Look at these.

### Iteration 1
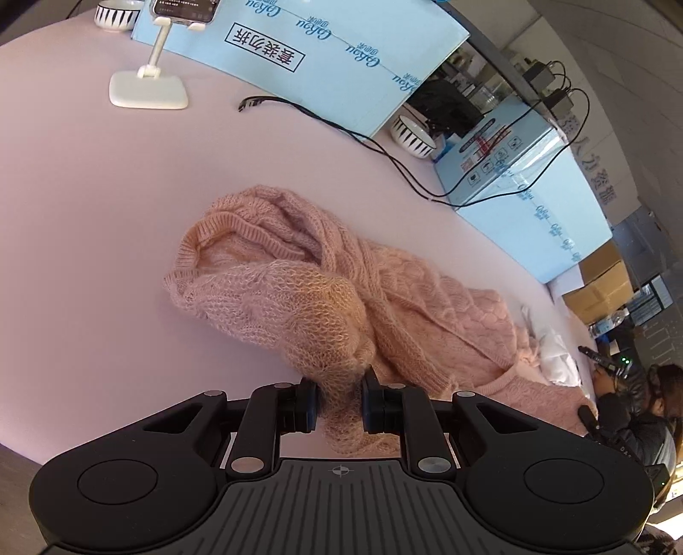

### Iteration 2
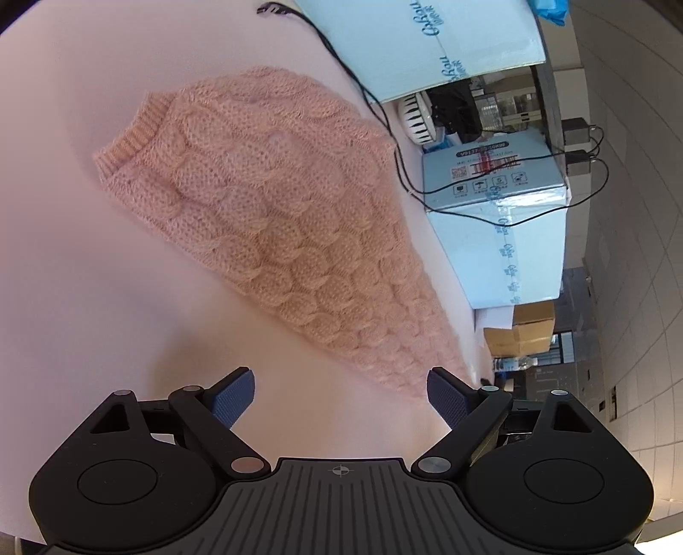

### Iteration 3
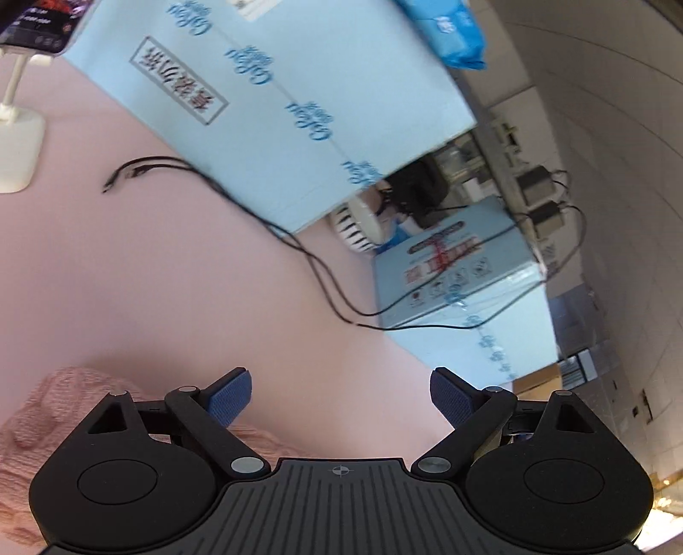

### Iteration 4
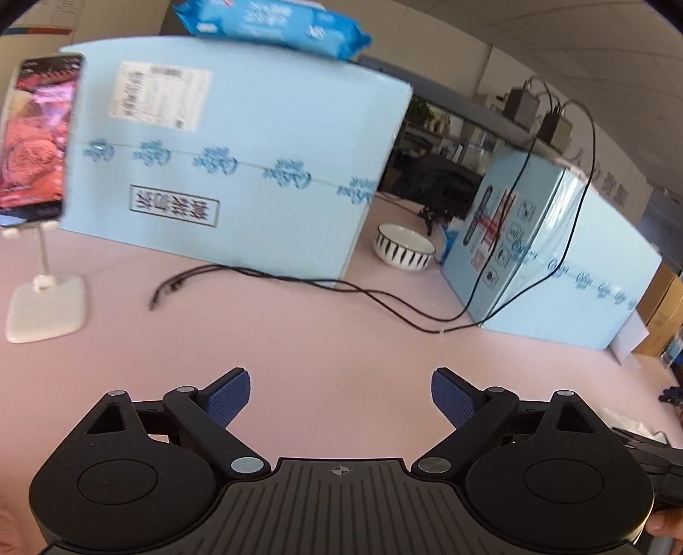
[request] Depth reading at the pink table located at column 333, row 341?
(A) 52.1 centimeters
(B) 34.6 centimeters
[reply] (B)
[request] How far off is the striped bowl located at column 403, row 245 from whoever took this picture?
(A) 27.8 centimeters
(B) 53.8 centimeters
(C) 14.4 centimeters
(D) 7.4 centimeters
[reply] (B)
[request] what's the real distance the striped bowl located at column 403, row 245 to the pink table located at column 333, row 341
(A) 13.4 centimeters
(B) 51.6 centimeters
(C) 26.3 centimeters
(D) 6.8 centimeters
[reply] (C)
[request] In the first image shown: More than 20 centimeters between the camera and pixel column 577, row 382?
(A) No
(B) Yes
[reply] (B)
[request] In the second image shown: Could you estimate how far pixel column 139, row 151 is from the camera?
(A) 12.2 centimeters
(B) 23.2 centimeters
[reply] (A)
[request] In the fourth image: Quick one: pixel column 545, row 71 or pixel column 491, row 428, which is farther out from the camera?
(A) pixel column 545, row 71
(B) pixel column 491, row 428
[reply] (A)
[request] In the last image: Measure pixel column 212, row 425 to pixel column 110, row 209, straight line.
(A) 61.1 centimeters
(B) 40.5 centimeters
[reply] (B)
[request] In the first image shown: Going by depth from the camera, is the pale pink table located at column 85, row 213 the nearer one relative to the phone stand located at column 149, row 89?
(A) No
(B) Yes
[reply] (B)
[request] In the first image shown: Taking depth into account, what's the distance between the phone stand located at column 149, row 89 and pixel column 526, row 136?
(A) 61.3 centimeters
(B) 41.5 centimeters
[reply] (A)
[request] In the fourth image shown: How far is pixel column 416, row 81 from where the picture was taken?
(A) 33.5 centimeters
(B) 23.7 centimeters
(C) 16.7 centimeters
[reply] (A)
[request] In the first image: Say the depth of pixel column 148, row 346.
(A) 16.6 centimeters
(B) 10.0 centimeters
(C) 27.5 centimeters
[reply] (A)
